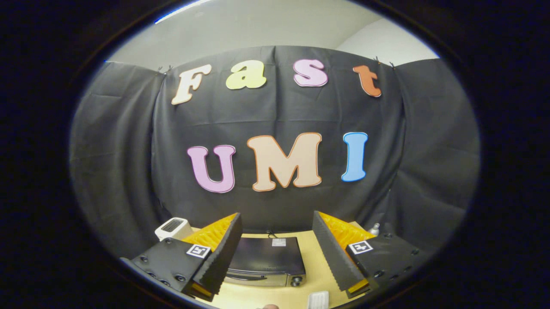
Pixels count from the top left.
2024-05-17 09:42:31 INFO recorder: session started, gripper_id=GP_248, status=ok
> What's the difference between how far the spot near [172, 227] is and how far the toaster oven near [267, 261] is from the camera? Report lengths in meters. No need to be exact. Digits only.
0.16
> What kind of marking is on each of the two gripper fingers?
A square black-and-white marker
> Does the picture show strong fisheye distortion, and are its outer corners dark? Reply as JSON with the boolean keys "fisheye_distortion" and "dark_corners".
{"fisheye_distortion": true, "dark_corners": true}
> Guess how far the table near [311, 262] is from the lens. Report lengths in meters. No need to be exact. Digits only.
0.47
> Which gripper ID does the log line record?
The log line records the gripper ID GP_248.
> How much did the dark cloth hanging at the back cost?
The photo doesn't show what the cloth cost, so I can't tell.
